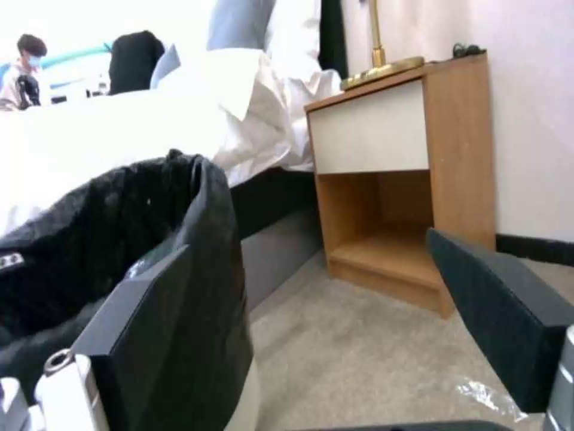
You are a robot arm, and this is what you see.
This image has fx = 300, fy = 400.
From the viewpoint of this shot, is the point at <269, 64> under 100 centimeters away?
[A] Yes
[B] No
A
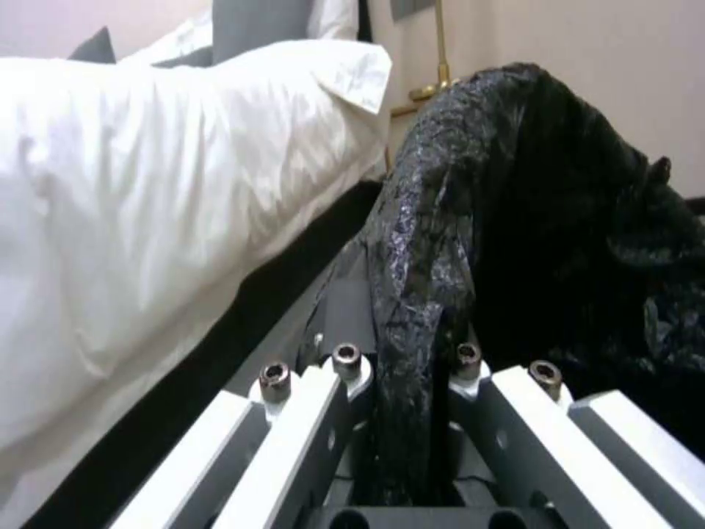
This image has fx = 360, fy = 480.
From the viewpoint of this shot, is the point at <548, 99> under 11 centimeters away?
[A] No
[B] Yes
A
